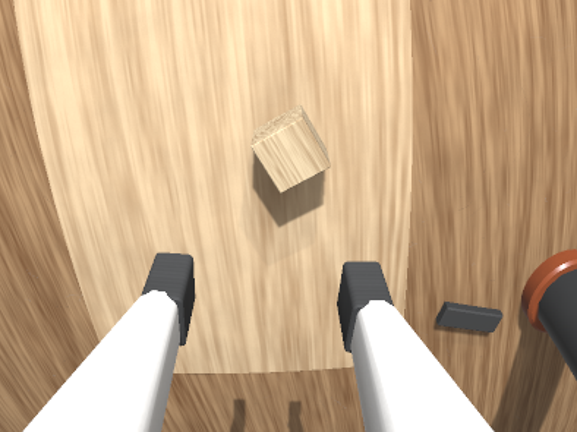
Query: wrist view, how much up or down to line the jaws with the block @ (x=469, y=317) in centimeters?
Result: Down by 21.3 cm
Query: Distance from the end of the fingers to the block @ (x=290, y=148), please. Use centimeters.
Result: About 20.1 cm
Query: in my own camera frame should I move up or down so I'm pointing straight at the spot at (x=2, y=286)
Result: Down
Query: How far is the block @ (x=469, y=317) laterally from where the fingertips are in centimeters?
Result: Right by 18.5 cm
